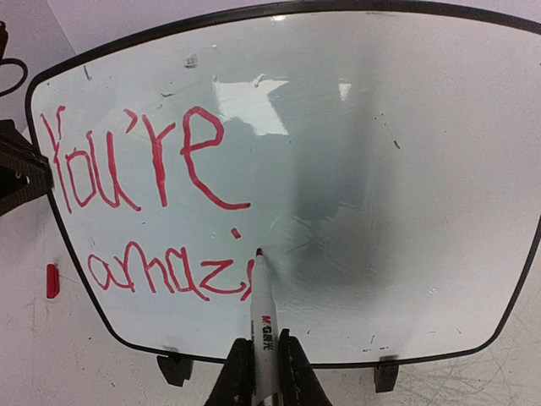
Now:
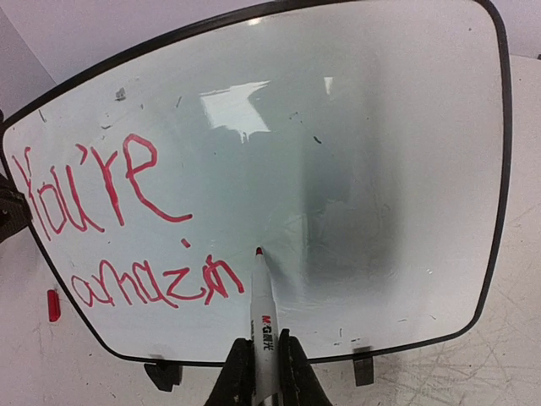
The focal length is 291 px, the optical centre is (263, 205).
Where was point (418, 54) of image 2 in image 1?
[495, 80]
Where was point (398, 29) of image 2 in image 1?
[482, 52]
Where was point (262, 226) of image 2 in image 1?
[323, 224]
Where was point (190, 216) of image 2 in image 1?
[248, 205]
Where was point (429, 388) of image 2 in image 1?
[441, 399]
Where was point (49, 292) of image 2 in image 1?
[49, 266]
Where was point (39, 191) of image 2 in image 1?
[67, 157]
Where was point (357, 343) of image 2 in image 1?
[385, 351]
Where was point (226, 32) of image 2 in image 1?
[325, 19]
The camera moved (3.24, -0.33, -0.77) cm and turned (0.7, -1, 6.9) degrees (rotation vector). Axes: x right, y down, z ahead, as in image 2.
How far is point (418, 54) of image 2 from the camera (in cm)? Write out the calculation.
Same point in image 1: (495, 80)
Lens distortion: too large to triangulate
Depth by eye ≈ 9.9 cm
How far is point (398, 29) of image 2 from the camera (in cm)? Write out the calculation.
Same point in image 1: (482, 52)
Lens distortion: too large to triangulate
Depth by eye ≈ 9.6 cm
